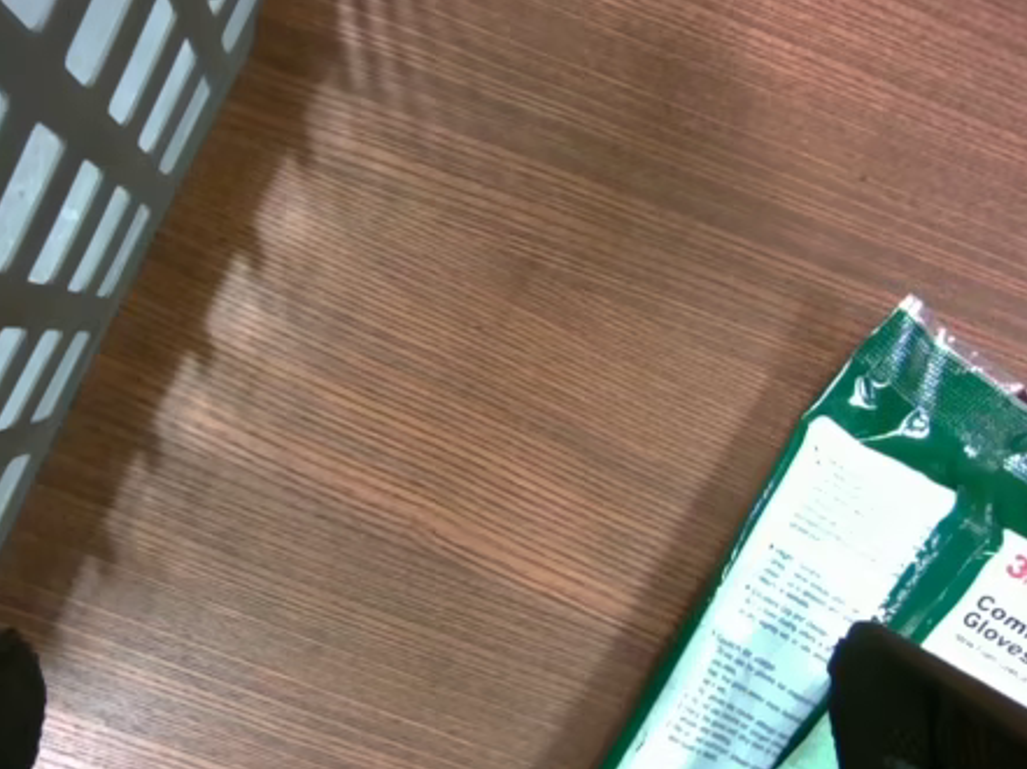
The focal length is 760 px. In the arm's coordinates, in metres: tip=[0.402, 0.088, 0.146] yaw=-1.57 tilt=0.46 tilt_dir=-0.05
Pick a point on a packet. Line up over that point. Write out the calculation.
Packet: at (951, 520)
Going straight down, the gripper lands at: (422, 506)
Error right in the image ≈ 0.172 m
Error up in the image ≈ -0.002 m
Image right, in the arm's axes = (cos(yaw), sin(yaw)) = (cos(-1.57), sin(-1.57)) = (0.001, -1.000)
Image up, in the arm's axes = (-sin(yaw), cos(yaw)) = (1.000, 0.001)
Move = error right × image right + error up × image up = 0.172 × (0.001, -1.000) + (-0.002) × (1.000, 0.001) = (-0.002, -0.172) m
Goal = tip + move = (0.402, 0.088) + (-0.002, -0.172) = (0.400, -0.084) m
Length of the move = √((-0.002)² + (-0.172)²) = 0.172 m
Already lined up (within 0.02 m)? 0.172 ≥ 0.02, so no
